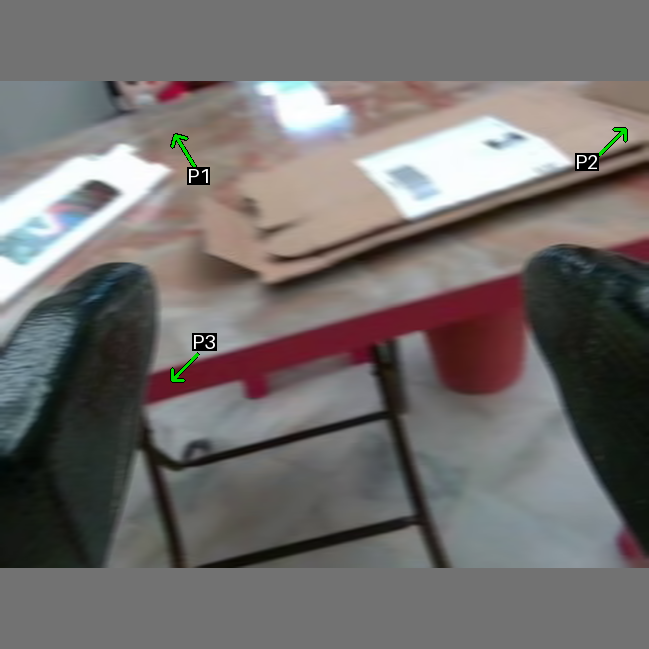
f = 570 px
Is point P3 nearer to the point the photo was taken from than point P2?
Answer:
Yes.
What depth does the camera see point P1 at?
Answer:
The camera is 28.3 inches from point P1.
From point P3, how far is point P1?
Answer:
Approximately 21.4 inches.
